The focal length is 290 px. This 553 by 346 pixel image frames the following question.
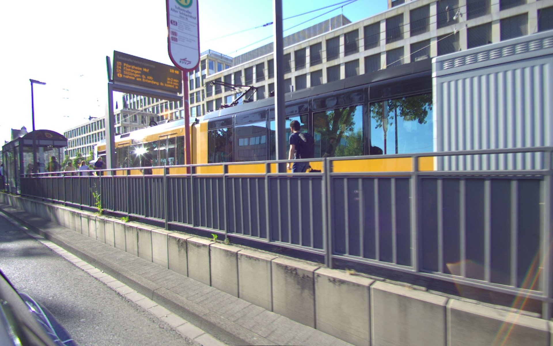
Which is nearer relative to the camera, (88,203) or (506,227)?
(506,227)

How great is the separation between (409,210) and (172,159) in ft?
44.5

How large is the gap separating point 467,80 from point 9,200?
1852 cm

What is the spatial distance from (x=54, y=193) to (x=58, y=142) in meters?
6.47

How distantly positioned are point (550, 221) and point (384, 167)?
5.26 meters

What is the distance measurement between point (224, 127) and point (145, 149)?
161 inches

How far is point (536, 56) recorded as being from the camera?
183cm

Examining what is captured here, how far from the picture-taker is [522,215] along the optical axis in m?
1.68

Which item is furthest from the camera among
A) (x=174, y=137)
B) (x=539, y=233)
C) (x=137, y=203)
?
(x=174, y=137)

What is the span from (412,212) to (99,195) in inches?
248

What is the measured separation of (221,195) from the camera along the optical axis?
11.5 ft

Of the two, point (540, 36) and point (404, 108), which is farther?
point (404, 108)

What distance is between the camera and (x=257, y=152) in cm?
974

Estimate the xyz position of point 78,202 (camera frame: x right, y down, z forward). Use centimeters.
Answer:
(-486, 74, 723)

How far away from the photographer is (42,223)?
8.73 metres

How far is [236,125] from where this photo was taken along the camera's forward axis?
1024 centimetres

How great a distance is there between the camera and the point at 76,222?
23.9 ft

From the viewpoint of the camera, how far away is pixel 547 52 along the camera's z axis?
5.88 feet

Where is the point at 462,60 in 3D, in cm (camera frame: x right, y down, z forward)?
(137, -78, 208)

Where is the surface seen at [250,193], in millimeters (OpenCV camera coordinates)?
(-236, 233, 3155)

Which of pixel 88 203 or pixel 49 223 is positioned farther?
pixel 49 223

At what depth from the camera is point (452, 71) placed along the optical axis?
212cm

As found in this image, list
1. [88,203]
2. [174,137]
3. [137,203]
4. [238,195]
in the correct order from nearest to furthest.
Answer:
[238,195], [137,203], [88,203], [174,137]
